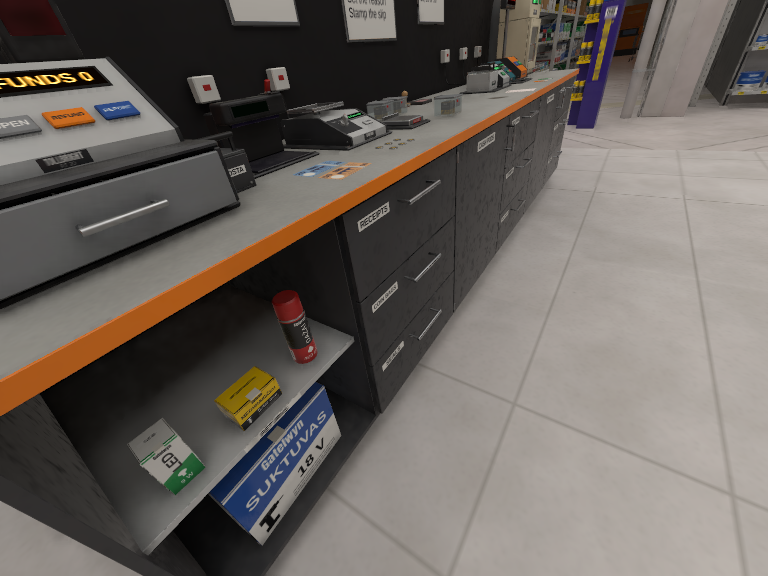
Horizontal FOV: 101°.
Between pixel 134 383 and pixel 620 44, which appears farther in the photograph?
pixel 620 44

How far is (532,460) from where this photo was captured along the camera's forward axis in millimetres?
1030

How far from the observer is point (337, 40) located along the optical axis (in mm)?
1392

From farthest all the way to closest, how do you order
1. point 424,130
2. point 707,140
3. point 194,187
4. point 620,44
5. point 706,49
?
1. point 620,44
2. point 706,49
3. point 707,140
4. point 424,130
5. point 194,187

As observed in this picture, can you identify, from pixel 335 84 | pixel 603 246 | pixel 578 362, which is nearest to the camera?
pixel 578 362

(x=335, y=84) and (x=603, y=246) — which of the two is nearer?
(x=335, y=84)

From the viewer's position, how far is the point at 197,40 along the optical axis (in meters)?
0.96

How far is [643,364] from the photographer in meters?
1.28

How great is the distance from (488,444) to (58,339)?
113.9 cm

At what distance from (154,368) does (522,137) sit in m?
1.92

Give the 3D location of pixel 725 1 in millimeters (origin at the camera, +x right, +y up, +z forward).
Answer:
(4205, 3528, 3891)

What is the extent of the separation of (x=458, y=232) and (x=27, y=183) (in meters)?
1.15

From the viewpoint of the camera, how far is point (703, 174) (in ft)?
9.15

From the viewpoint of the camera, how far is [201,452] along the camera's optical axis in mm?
658

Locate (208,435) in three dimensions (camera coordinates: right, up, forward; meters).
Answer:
(-0.382, -0.321, 0.689)

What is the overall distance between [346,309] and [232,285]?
591mm

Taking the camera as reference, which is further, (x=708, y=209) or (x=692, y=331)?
(x=708, y=209)

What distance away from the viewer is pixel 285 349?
88.0 centimetres

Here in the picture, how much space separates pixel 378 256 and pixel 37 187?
604 mm

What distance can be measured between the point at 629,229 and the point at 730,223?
0.61 metres

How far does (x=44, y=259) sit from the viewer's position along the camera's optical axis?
1.368 ft

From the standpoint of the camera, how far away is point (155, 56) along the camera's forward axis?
891 millimetres

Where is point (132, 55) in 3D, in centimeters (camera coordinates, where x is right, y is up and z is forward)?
(-67.7, 62.6, 85.0)
